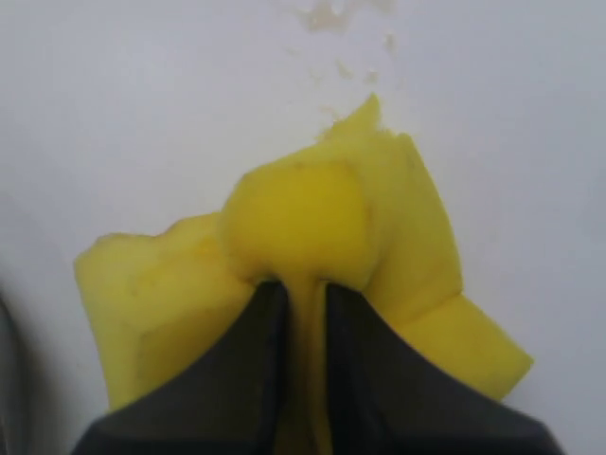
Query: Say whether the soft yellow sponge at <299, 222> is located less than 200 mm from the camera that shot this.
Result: Yes.
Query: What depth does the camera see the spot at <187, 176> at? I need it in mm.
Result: 168 mm.
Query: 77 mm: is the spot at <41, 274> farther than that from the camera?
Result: Yes.
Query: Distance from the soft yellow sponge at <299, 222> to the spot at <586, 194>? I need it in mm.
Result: 92 mm.
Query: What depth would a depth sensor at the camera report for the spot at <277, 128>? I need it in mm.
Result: 157 mm.
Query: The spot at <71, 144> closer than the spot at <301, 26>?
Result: No.
